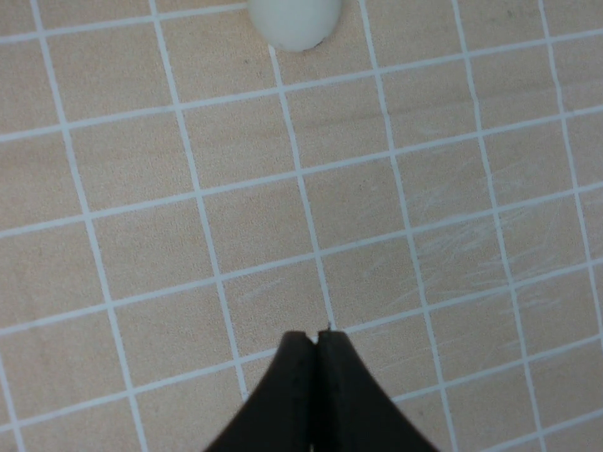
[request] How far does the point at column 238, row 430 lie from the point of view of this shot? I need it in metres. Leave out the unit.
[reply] 0.08
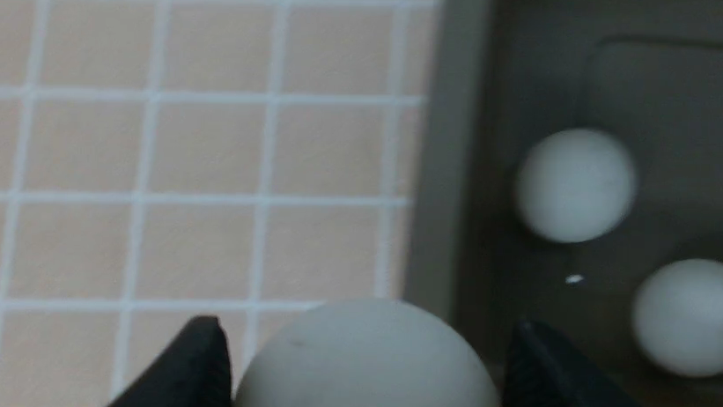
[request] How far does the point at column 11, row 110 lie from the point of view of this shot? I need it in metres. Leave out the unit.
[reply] 0.31
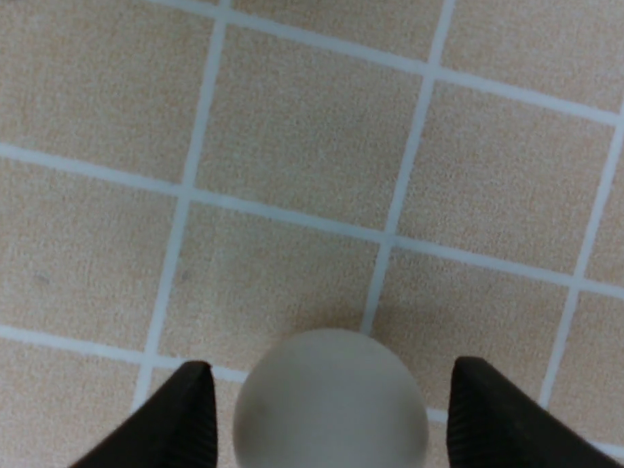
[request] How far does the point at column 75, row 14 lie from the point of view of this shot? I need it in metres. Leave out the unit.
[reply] 0.13
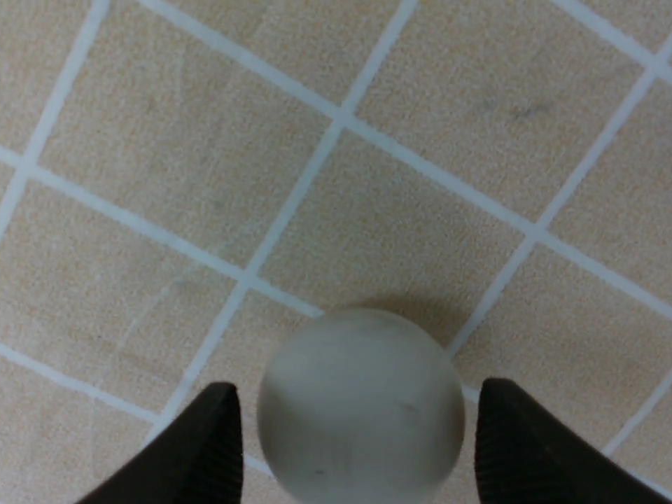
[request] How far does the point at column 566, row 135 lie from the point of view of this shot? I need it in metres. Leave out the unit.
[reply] 0.13
